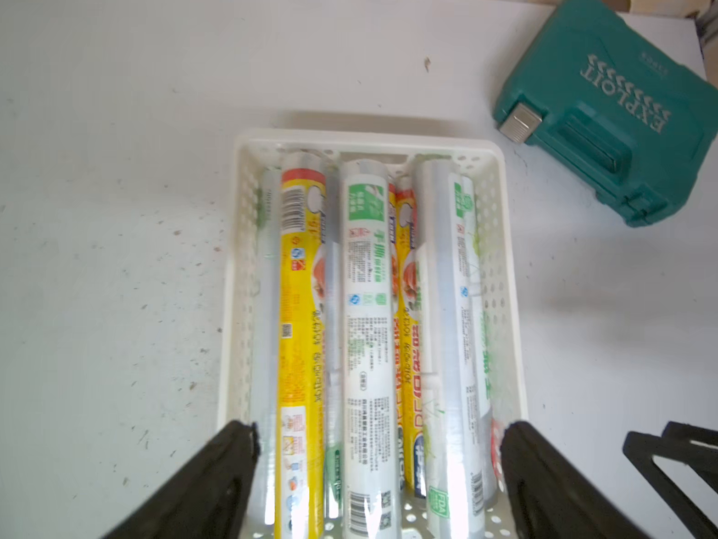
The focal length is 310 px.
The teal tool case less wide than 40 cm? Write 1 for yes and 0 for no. 1
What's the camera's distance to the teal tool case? 35.9 cm
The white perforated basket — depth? 28.2 cm
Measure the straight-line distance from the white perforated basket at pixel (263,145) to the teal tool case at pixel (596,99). 37.7 cm
